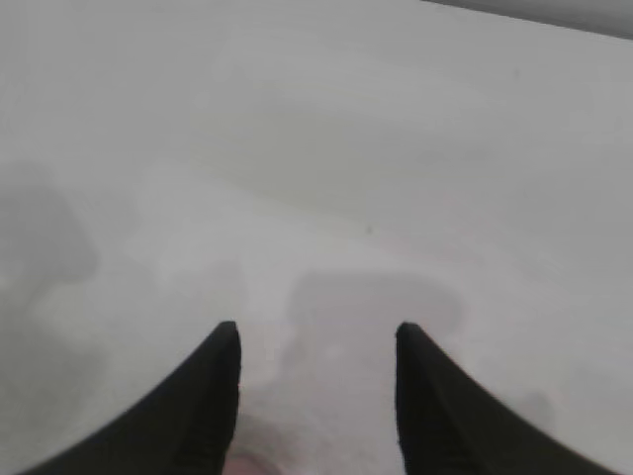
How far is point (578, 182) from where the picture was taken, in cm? 28.5 centimeters
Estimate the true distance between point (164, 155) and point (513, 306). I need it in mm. 223 millimeters
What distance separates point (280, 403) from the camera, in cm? 27.3 centimeters
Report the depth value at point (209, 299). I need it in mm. 292 millimeters
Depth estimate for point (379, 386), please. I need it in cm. 27.0 centimeters
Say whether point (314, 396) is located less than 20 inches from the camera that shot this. Yes
